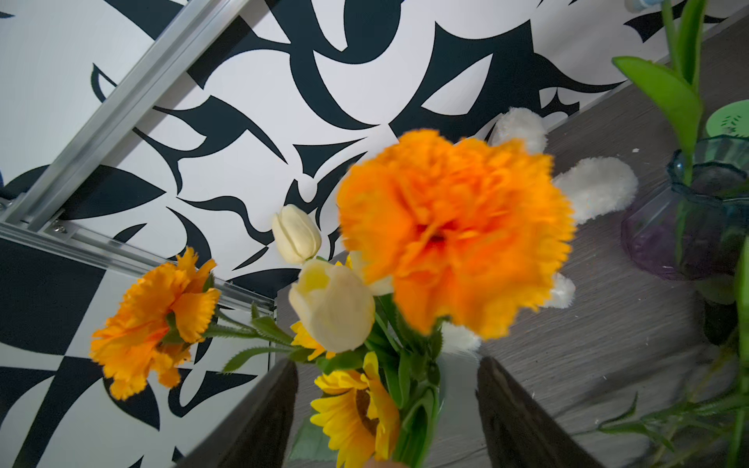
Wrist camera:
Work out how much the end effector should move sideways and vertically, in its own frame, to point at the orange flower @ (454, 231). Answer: It's 0.024 m to the right and 0.047 m up.
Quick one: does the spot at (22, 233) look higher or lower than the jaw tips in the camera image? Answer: The spot at (22, 233) is higher in the camera image.
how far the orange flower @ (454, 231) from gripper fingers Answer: Close to 0.055 m.
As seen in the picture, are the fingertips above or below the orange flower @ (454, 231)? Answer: The fingertips appear below the orange flower @ (454, 231) in the picture.
